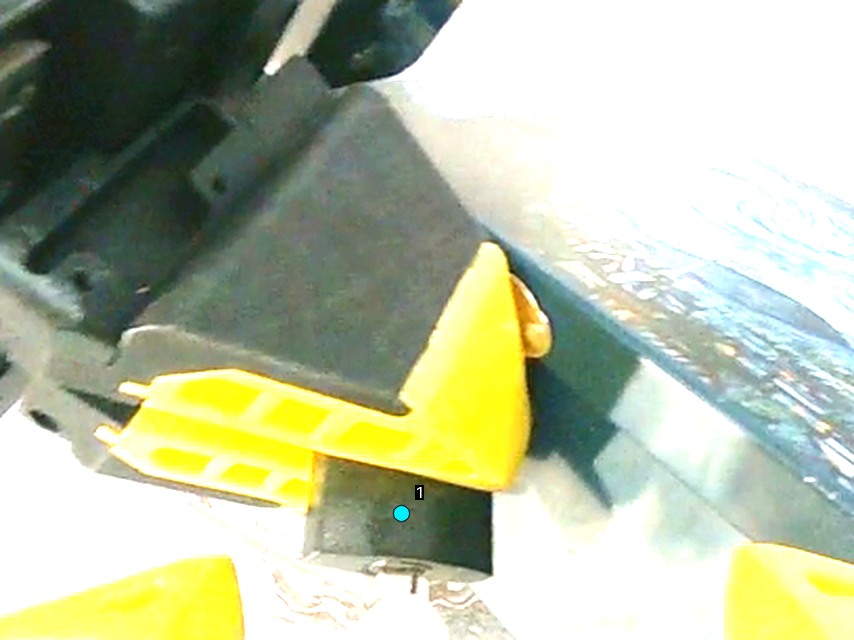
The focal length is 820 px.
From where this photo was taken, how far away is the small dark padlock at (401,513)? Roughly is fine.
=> approximately 0.13 meters
